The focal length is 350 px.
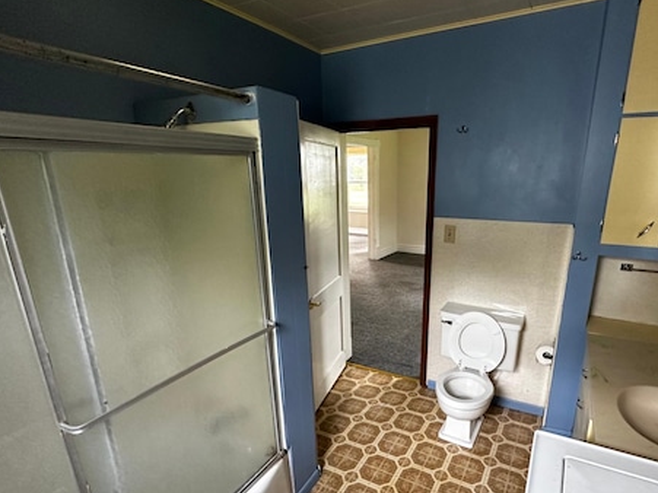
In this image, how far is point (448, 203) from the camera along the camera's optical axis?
2264mm

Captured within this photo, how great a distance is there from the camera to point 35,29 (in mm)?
1465

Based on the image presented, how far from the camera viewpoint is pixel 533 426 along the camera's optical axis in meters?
2.04

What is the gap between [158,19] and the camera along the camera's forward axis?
5.86ft

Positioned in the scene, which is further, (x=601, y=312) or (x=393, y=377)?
(x=393, y=377)

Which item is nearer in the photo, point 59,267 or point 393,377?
point 59,267

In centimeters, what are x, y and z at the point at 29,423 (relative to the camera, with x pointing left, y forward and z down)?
(69, 91, 43)

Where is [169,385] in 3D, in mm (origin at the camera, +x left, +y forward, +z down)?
(515, 1230, 475)

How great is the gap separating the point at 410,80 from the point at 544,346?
1886 millimetres

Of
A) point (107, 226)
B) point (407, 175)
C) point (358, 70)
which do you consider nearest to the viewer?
point (107, 226)

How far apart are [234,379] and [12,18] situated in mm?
1427

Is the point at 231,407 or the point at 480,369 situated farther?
the point at 480,369

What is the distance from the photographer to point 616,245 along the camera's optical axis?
61.9 inches

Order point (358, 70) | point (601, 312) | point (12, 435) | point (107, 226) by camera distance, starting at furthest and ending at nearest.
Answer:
1. point (358, 70)
2. point (601, 312)
3. point (107, 226)
4. point (12, 435)

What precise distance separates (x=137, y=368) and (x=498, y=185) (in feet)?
6.59

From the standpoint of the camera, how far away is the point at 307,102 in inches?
101

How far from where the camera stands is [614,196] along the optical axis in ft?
5.09

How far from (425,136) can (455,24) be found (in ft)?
14.2

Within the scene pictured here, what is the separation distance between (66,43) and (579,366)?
2729mm

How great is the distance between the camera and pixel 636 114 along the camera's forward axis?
1.48 metres

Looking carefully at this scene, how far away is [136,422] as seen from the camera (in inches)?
44.9

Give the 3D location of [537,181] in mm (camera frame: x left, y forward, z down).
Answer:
(-1230, 1957, -372)

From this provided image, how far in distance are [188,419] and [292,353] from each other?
488 millimetres
